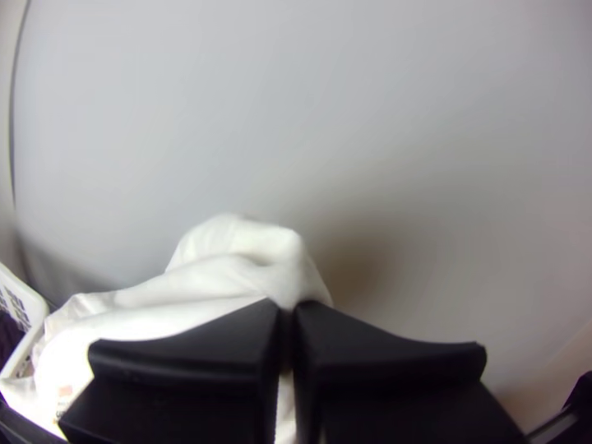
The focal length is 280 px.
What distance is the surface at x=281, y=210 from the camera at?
about 44.2 centimeters

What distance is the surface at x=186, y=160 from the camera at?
about 41.5 centimeters

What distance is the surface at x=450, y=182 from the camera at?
about 39.5 centimeters

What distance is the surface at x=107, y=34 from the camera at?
about 31.4 centimeters

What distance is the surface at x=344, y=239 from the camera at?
about 45.9 centimeters

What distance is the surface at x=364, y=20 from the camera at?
about 30.1 centimeters

